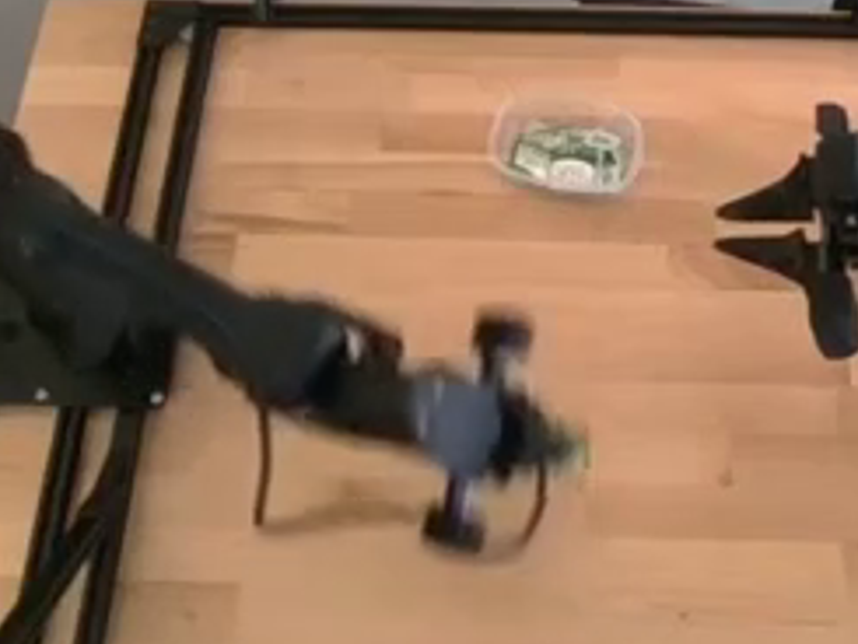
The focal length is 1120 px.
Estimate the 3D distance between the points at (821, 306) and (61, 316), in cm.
58.4
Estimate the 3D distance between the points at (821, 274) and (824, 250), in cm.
4.4
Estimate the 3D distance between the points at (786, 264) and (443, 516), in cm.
31.0
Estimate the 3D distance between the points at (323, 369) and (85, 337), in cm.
28.3
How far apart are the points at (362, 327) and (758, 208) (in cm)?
30.1
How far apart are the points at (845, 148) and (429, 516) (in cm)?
40.2
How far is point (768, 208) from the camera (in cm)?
83.0
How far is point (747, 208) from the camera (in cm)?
82.9
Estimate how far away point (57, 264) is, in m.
0.663
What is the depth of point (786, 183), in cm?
81.5
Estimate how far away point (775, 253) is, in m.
0.791
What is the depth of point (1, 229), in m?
0.651
